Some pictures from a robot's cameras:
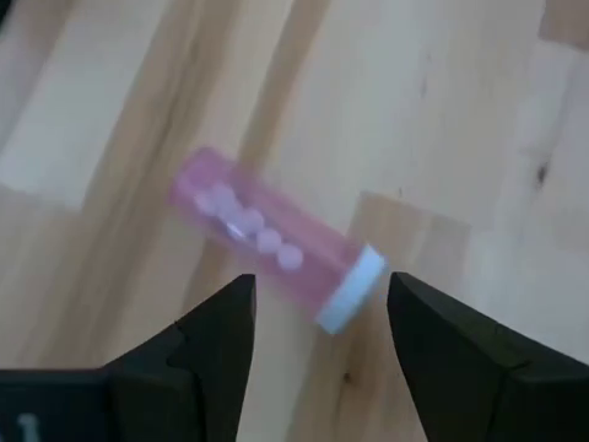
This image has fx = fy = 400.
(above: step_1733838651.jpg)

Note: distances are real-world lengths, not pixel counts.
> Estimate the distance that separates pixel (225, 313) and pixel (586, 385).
about 2.2 inches
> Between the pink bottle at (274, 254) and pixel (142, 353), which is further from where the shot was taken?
the pink bottle at (274, 254)
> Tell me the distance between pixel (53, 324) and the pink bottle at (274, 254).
about 2.9 inches
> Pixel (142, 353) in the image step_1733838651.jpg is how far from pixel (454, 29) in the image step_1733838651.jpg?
about 5.7 inches
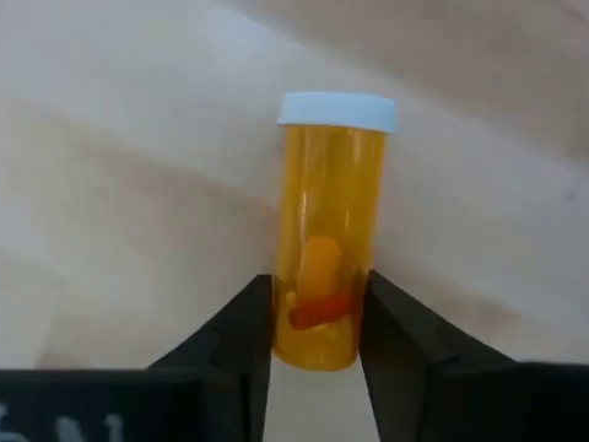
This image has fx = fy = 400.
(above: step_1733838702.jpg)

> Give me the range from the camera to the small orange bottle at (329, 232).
about 3.5 inches
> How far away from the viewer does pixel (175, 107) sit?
about 4.2 inches
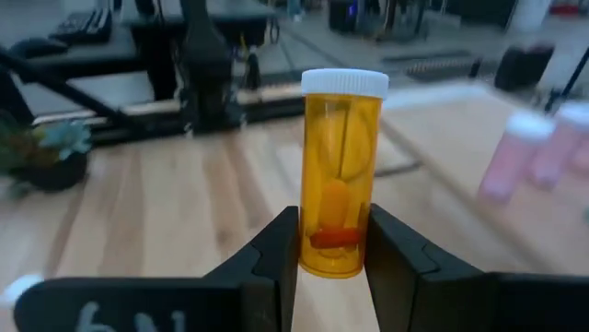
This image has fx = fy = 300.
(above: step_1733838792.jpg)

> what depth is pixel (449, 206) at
about 17.2 inches
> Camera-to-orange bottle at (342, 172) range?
about 3.6 inches
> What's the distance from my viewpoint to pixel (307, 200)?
about 3.8 inches
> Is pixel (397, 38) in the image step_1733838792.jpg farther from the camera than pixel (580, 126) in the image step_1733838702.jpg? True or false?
true
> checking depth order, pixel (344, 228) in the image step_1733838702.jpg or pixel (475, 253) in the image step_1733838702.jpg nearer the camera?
pixel (344, 228) in the image step_1733838702.jpg
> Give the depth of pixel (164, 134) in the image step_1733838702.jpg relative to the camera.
about 4.2 inches
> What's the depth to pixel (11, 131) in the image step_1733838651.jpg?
about 5.3 inches
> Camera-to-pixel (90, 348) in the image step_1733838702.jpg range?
about 4.5 inches
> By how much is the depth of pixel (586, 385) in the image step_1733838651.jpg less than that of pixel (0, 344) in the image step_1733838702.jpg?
2.6 inches
